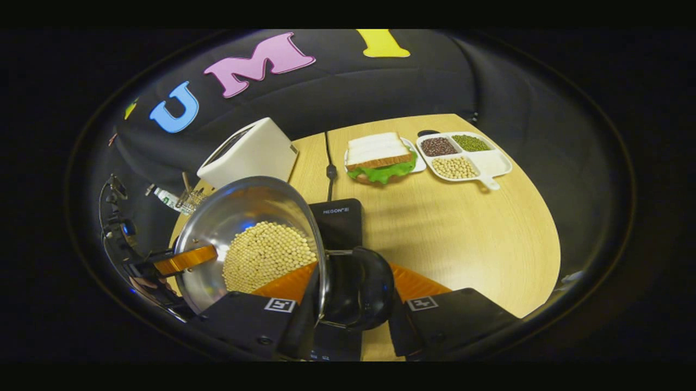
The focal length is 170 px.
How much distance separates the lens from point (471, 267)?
0.464 ft

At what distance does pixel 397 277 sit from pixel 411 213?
130 millimetres

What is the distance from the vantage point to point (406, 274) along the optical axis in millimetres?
108

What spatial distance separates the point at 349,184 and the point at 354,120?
1.377 ft

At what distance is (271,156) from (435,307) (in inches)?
13.25

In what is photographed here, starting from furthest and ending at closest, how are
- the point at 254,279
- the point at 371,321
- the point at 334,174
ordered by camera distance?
the point at 334,174 → the point at 254,279 → the point at 371,321

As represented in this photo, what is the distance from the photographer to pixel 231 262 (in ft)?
0.627

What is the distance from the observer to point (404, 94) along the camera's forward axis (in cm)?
40.9

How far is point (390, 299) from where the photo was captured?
0.273 feet

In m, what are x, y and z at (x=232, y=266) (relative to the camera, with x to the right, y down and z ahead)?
(-0.177, 0.102, 0.186)

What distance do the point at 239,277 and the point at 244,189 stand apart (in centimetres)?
14.4

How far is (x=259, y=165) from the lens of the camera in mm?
245

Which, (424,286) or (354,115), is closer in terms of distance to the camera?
(424,286)

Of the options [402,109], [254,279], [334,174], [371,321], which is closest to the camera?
[371,321]

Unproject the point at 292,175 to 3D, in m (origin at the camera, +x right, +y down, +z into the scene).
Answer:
(-0.124, -0.084, 0.343)

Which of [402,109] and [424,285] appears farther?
[402,109]

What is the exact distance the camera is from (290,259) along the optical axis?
0.178 m

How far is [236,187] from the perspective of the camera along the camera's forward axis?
188 millimetres

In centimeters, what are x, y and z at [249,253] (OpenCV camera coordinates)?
(-14.0, 7.3, 19.4)

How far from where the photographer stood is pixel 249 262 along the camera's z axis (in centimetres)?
18.6

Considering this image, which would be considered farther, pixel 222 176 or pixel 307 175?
pixel 307 175

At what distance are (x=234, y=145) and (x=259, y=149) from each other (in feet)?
0.170

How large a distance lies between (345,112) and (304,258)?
566mm
